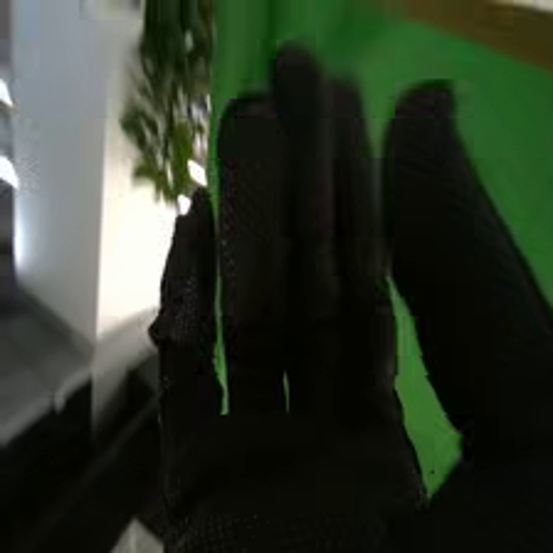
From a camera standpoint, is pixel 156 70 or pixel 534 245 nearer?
pixel 534 245

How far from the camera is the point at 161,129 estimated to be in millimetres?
2434

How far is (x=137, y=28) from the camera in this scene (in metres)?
2.31

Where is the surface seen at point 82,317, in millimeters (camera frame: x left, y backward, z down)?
(1960, -2759, 240)

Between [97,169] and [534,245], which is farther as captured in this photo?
[97,169]

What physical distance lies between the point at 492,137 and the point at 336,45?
1.768ft

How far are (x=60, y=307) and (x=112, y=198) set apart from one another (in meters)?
0.95

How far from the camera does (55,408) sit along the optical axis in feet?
8.09

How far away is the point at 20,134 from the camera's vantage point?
104.16 inches

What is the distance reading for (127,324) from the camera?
2.82 metres

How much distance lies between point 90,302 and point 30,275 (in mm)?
760

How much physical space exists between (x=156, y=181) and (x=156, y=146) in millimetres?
171

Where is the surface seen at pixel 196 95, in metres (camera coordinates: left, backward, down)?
(0.736, -2.466, -0.896)

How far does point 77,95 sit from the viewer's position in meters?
2.44

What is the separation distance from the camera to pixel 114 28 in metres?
2.30

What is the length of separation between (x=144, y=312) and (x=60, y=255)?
0.83m

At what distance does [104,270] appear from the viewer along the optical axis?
2591mm

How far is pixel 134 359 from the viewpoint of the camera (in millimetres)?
2916

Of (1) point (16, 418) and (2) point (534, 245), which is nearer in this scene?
(2) point (534, 245)

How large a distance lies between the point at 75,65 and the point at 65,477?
205.9 centimetres

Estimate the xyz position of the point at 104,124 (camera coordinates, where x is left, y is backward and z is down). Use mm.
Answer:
(1528, -2425, -739)
